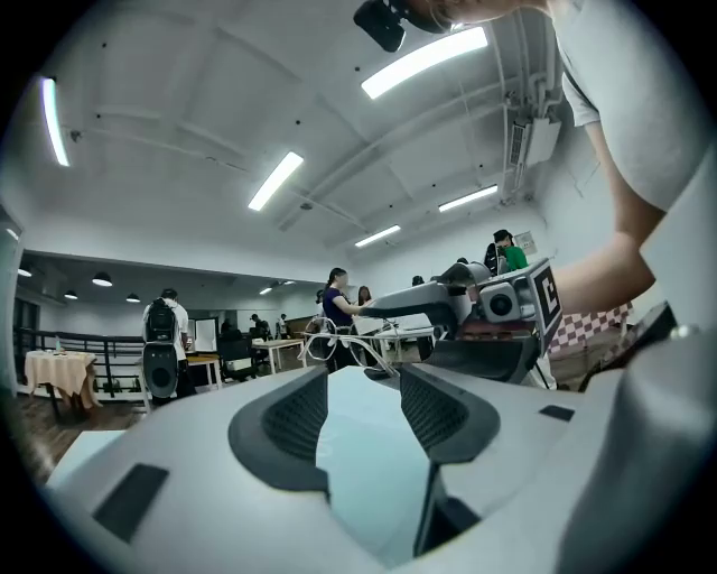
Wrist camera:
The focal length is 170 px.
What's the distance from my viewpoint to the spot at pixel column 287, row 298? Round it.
5.5 m

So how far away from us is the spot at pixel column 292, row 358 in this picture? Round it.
4.3 m

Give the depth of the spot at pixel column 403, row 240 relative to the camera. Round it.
4.9 m

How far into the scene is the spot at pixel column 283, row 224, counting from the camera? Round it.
3.5 m

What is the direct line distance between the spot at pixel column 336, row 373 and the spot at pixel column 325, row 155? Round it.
3.0 m

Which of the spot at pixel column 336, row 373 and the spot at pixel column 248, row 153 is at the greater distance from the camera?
The spot at pixel column 248, row 153

